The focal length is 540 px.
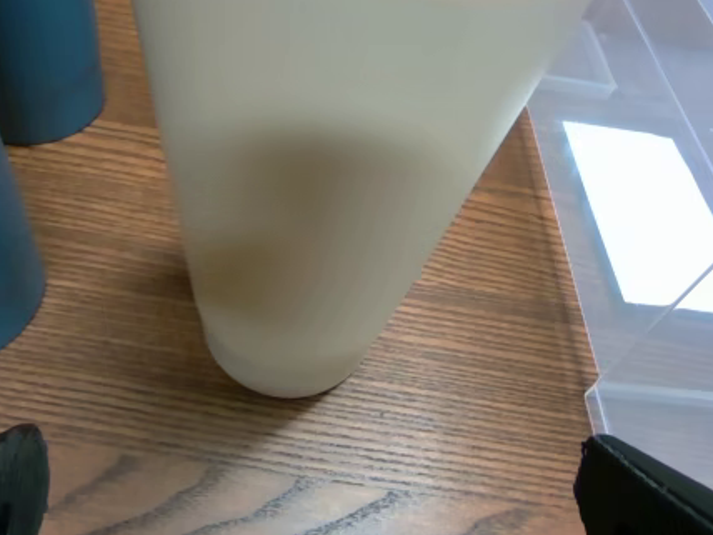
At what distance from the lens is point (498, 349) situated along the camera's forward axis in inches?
9.38

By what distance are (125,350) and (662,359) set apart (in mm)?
200

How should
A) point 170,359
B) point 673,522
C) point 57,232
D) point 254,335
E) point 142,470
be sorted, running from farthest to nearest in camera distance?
point 57,232, point 170,359, point 142,470, point 254,335, point 673,522

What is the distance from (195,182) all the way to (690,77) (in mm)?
162

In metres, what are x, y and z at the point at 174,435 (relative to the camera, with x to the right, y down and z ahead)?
(-0.066, 0.061, 0.191)

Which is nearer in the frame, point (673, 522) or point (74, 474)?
point (673, 522)

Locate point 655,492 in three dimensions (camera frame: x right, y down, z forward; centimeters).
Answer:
(4.1, 3.1, 7.8)

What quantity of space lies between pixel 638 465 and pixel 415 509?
126 mm

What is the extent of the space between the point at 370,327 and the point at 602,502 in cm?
8.5

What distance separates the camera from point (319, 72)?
0.263 ft

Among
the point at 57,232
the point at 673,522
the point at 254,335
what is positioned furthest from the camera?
the point at 57,232

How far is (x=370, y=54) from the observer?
0.08m

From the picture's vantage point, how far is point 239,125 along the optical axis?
92mm

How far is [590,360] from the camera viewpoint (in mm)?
244

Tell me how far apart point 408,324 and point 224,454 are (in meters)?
0.09

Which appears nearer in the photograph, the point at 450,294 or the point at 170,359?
the point at 170,359

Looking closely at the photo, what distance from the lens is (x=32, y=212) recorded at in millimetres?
231

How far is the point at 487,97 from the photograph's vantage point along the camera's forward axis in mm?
91

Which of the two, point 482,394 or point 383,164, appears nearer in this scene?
point 383,164

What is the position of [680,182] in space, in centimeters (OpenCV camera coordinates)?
(10.9, -2.9, 18.9)

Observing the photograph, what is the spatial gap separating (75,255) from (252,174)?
15.8cm

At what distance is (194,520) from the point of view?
177mm

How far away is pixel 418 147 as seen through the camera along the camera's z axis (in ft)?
0.31
